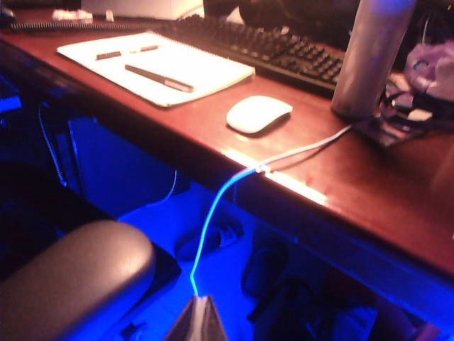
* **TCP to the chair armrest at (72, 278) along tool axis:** 5.1 inches
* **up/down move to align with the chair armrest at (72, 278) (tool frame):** Down by 5.1 inches
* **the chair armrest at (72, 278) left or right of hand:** Left
